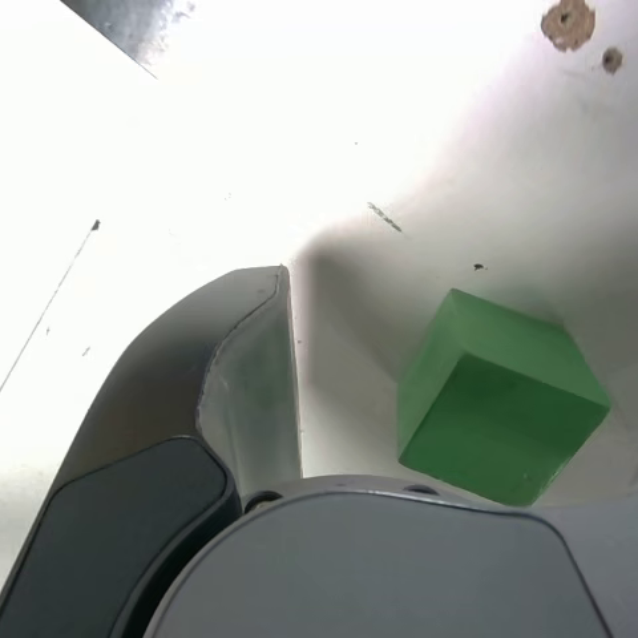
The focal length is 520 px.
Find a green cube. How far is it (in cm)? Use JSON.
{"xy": [497, 396], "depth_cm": 13.0}
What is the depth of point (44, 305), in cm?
19.5
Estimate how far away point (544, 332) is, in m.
0.153
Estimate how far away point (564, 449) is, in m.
0.132
